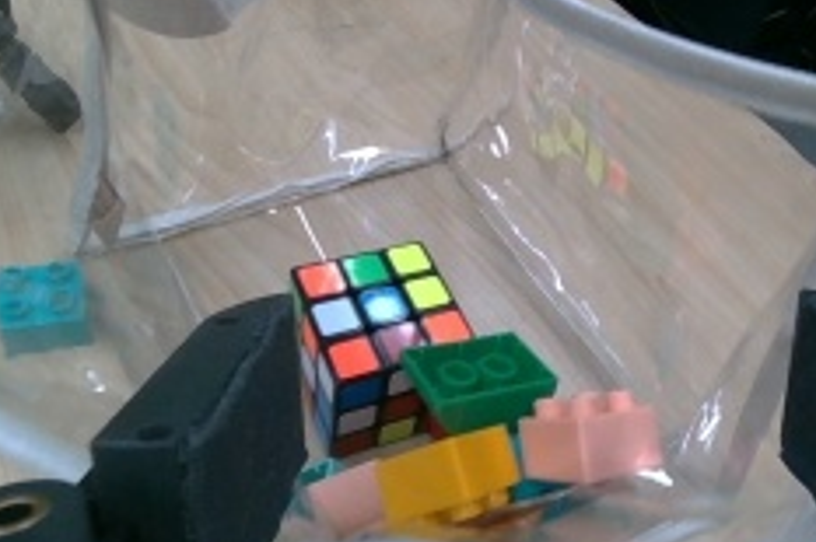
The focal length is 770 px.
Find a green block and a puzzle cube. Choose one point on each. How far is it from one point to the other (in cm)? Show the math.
Green block: at (481, 379), depth ≈ 26.7 cm
Puzzle cube: at (372, 295), depth ≈ 28.7 cm
Difference across the image ≈ 5.0 cm
Depth difference = 28.7 - 26.7 = 2.0 cm
Distance = √(difference across the image² + depth difference²) = √(5.0² + 2.0²) = 5.4 cm
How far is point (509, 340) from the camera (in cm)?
28.3
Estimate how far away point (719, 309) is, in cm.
40.3
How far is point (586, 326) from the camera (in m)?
0.376
